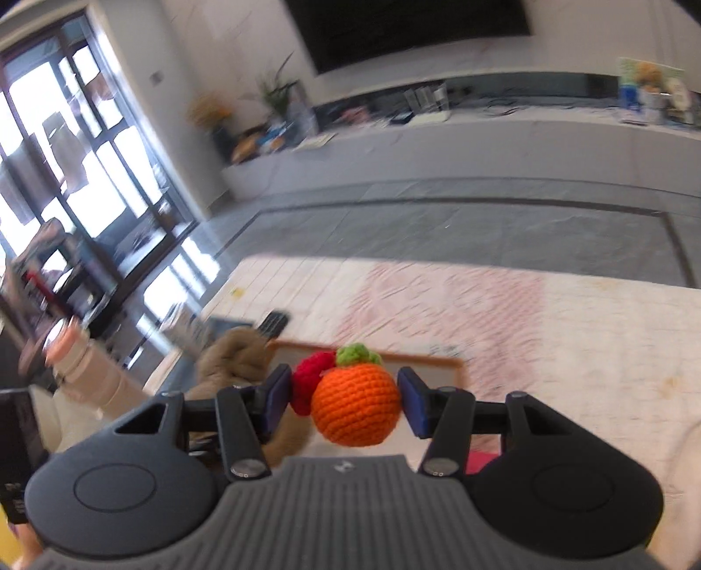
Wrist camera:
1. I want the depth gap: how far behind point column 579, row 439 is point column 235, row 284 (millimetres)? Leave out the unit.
647
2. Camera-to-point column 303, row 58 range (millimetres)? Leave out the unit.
1558
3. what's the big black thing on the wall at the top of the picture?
Looks like a wall-mounted TV.
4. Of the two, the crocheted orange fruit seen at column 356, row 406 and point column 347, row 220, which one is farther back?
point column 347, row 220
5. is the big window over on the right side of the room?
No, it's on the left side.
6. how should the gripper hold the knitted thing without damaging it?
Squeeze gently, it's soft yarn.
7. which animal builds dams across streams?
A beaver.
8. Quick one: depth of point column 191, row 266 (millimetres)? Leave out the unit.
1947
